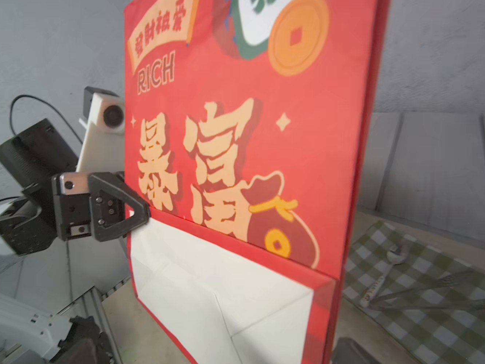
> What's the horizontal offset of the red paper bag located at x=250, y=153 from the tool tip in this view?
1.5 cm right
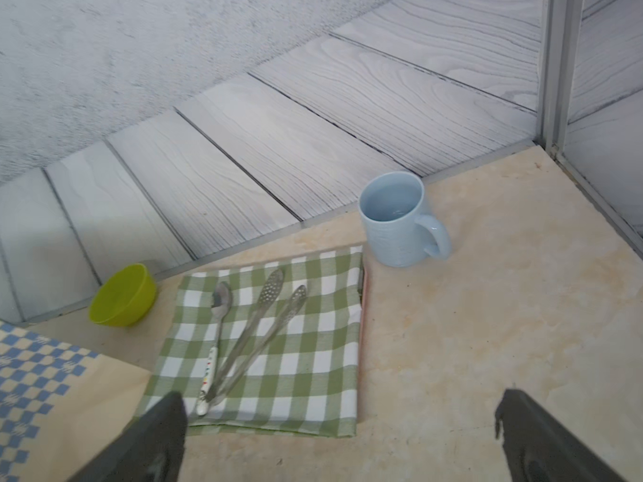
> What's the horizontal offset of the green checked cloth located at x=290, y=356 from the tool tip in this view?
7.3 cm left
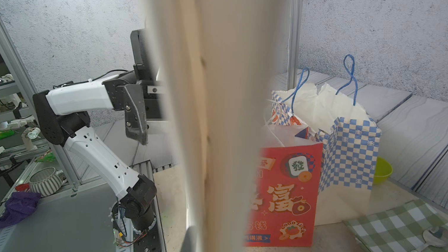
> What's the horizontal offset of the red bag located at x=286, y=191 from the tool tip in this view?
18.1 cm right
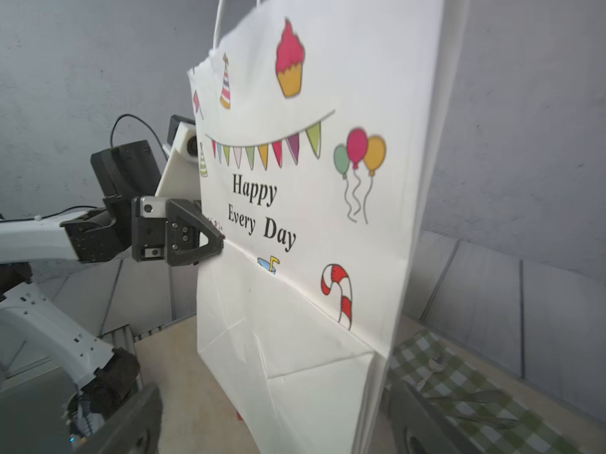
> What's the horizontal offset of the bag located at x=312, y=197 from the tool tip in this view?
1.7 cm right
